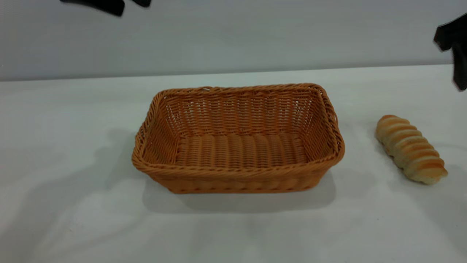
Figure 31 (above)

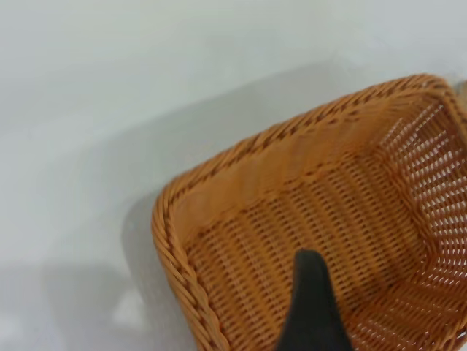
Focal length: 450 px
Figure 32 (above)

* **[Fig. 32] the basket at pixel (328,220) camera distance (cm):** 41.3
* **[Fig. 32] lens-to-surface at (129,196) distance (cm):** 37.6
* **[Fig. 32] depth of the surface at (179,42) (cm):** 42.8
